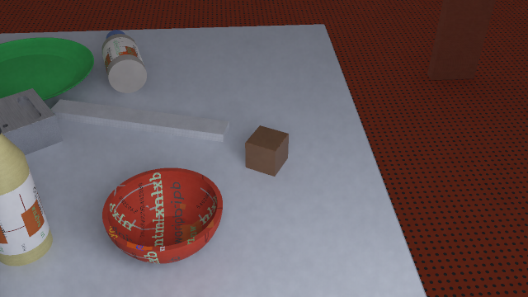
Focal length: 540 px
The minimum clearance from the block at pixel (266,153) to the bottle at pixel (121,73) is 19.9cm.
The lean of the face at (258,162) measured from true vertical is 0°.
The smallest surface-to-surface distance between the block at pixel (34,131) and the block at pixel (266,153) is 22.1cm.
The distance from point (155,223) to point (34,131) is 19.5cm.
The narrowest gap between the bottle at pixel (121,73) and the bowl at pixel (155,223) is 22.1cm.
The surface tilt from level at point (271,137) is 0°.
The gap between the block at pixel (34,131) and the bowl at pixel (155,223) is 15.8cm.
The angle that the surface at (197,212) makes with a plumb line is 42°.
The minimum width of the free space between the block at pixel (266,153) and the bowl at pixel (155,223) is 7.4cm.
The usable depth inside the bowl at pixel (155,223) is 4.0cm.
